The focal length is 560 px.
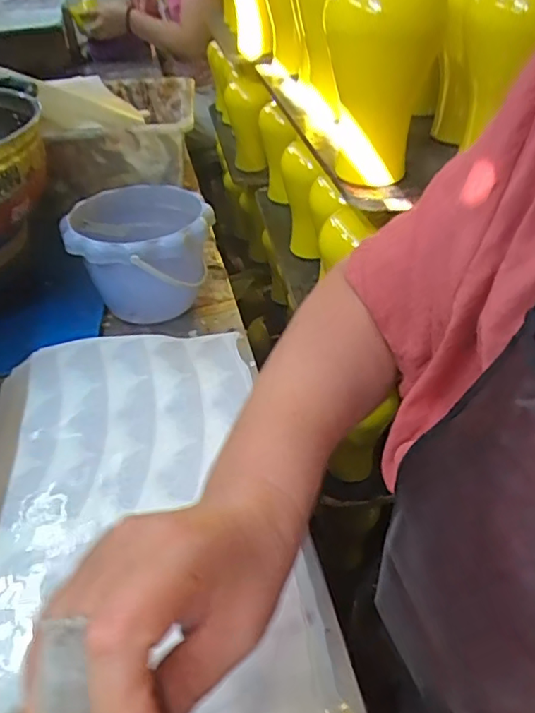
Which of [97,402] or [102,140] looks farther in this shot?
[102,140]

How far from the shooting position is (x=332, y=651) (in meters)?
0.357

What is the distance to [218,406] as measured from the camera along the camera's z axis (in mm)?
531

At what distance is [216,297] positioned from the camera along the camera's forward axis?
691mm

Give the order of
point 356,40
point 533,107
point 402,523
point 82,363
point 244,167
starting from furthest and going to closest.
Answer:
point 244,167 > point 82,363 > point 356,40 > point 402,523 > point 533,107

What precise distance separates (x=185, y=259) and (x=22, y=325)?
24.5 centimetres

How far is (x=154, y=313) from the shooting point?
655mm

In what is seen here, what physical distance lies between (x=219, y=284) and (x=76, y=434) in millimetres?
291

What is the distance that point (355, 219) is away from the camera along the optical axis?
1.935 ft

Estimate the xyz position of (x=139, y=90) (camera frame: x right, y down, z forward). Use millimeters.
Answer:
(-266, -551, 1162)

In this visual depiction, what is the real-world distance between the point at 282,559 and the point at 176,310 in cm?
45.8

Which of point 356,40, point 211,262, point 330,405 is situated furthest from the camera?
point 211,262

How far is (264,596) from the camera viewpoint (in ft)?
0.771

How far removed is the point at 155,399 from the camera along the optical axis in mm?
533

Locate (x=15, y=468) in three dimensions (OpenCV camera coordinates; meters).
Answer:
(-0.216, 0.096, 0.479)

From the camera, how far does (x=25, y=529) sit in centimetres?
42.5

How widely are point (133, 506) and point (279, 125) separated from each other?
2.555 feet

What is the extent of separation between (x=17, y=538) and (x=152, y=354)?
0.748 feet

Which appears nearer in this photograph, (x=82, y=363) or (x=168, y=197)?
(x=82, y=363)

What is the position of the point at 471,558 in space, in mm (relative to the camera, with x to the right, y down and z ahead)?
(80, 79, 220)

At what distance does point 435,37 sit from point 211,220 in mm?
275

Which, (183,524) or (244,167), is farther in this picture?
(244,167)

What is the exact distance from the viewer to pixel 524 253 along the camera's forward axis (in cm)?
24.1
